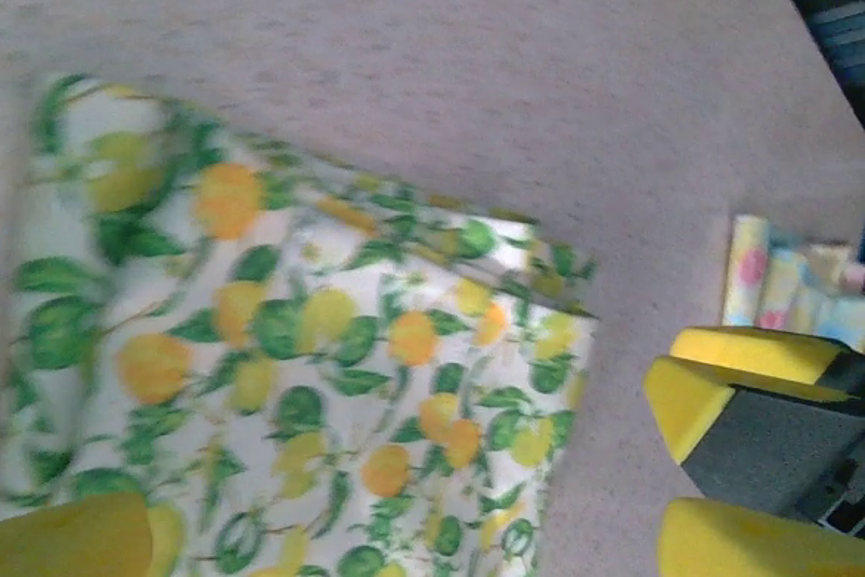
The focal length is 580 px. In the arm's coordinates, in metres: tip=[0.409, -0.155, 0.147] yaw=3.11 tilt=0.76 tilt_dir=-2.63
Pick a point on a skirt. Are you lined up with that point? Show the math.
Skirt: at (304, 391)
Spot straight below the gripper: (189, 401)
Error right in the picture ~ 0.042 m
Error up in the picture ~ -0.005 m
Picture right, in the arm's axes = (cos(yaw), sin(yaw)) = (cos(3.11), sin(3.11)) = (-1.000, 0.032)
Picture up, in the arm's axes = (-sin(yaw), cos(yaw)) = (-0.032, -1.000)
Move = error right * picture right + error up * picture up = 0.042 * (-1.000, 0.032) + (-0.005) * (-0.032, -1.000) = (-0.042, 0.006) m
New position = tip + move = (0.409, -0.155) + (-0.042, 0.006) = (0.367, -0.149) m
Distance to move = sqrt((-0.042)**2 + 0.006**2) = 0.042 m
Lined up (within 0.02 m)? 0.042 >= 0.02, so no
